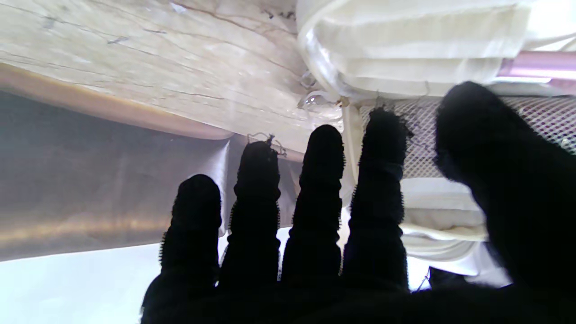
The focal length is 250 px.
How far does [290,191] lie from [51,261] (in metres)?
0.53

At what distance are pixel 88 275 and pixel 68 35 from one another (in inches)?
11.96

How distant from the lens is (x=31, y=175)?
0.29 metres

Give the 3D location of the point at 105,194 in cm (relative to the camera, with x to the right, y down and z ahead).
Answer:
(-26.5, 4.8, 35.4)

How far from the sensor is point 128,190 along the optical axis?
38.0 cm

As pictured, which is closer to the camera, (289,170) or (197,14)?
(197,14)

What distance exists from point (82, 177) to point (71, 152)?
3.5cm

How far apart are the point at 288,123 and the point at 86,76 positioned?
253 mm

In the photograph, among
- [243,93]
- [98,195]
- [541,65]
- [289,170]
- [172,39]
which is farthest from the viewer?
[289,170]

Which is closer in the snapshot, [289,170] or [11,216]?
[11,216]

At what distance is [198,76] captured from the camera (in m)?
0.24

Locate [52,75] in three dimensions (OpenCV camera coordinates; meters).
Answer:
(-0.288, -0.104, 0.295)

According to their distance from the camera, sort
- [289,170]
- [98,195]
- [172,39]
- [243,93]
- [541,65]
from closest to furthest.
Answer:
[541,65]
[172,39]
[243,93]
[98,195]
[289,170]

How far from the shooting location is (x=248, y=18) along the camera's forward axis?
0.469ft

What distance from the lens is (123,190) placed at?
37.3cm

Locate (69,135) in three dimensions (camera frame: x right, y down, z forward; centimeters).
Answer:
(-29.4, -3.4, 32.6)

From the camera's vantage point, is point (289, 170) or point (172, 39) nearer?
point (172, 39)

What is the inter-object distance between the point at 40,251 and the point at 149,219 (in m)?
0.13

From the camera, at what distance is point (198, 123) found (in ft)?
1.42

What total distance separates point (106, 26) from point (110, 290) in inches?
13.84

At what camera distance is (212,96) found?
0.29 meters

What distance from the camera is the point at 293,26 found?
0.15m

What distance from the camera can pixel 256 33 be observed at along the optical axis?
15.7cm
